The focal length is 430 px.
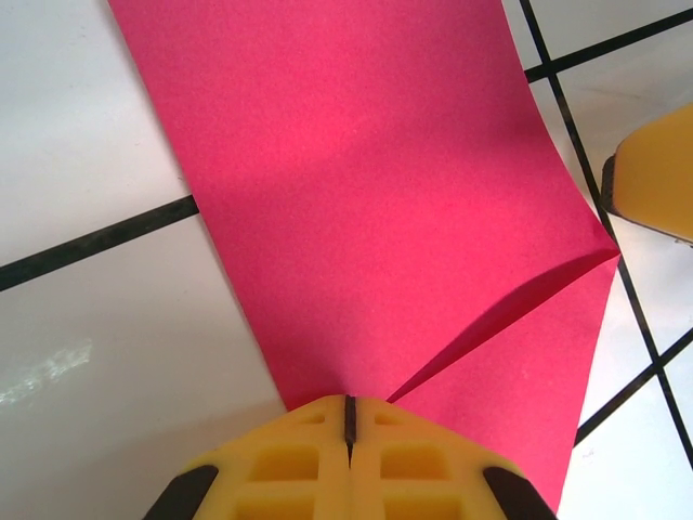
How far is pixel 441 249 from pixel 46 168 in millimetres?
86

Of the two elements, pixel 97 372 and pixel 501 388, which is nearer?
pixel 97 372

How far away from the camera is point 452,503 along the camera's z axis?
0.193 feet

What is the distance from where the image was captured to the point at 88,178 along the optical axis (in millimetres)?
80

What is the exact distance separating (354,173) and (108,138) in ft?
0.169

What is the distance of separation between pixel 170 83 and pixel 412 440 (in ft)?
0.269

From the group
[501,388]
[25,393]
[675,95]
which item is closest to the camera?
[25,393]

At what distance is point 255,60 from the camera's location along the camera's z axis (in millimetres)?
93

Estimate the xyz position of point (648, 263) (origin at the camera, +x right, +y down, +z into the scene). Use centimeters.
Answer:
(9.9, 0.0, 13.8)

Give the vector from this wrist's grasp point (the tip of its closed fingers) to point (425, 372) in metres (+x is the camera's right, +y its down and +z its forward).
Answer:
(0.018, -0.007, 0.011)

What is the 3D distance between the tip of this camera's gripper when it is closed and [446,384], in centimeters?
2.7

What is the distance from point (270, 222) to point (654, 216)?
2.83 inches

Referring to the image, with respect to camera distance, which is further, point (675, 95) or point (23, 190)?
point (675, 95)

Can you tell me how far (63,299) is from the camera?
7.8cm

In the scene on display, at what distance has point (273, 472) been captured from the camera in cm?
7.4

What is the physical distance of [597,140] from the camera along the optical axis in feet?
0.434

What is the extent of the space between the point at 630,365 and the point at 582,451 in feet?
0.105

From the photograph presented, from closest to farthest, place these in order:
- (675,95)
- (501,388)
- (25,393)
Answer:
(25,393)
(501,388)
(675,95)

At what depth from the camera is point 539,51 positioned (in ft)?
0.410

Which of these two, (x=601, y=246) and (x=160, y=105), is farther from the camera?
(x=601, y=246)

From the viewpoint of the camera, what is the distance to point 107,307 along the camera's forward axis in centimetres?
8.1

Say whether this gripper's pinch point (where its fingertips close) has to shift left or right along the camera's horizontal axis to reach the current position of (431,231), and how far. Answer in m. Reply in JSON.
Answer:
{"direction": "right", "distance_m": 0.020}

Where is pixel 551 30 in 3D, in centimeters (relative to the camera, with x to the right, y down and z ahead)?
(6.2, -7.0, 12.7)

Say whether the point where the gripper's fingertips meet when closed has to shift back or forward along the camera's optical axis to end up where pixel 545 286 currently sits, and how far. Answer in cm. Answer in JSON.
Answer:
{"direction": "forward", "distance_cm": 2.6}

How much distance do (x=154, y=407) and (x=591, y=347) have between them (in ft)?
0.389

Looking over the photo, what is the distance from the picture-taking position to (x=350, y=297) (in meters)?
0.098

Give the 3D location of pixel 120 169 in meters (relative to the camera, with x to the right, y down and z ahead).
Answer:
(-0.043, -0.018, 0.082)
